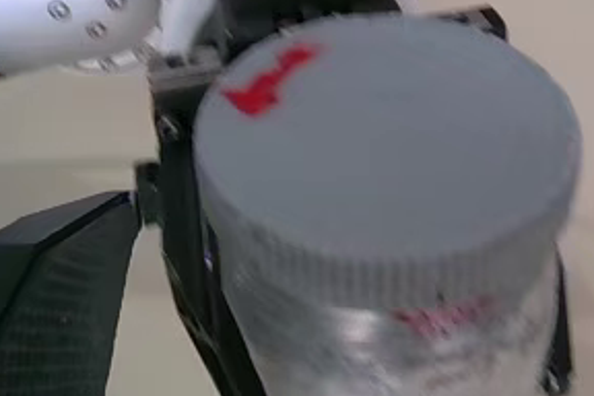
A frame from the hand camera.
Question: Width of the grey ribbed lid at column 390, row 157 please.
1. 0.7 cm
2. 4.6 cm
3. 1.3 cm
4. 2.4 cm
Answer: 2

